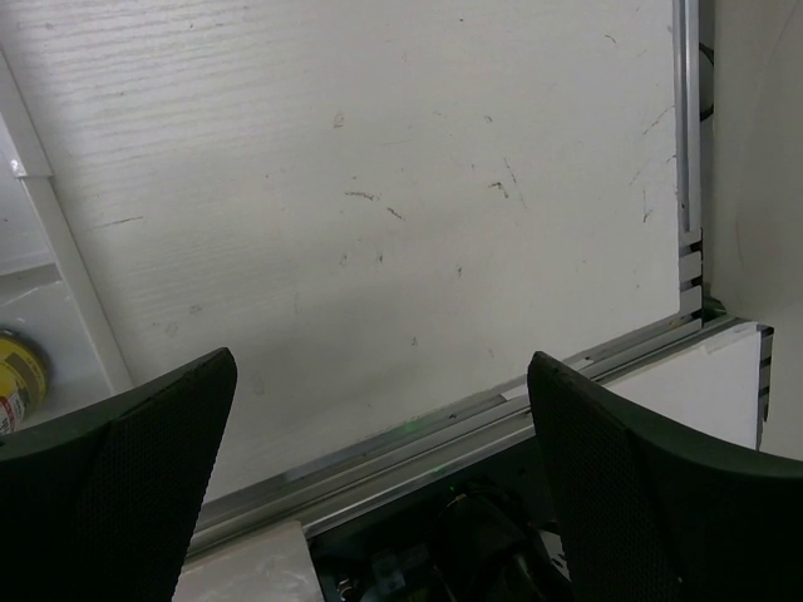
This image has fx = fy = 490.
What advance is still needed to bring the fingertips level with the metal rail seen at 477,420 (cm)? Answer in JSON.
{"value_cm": 7.2}

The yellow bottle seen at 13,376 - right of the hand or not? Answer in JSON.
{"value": false}

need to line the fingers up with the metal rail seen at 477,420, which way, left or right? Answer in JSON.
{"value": "right"}

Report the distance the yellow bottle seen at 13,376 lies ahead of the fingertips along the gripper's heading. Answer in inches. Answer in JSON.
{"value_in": 0.6}

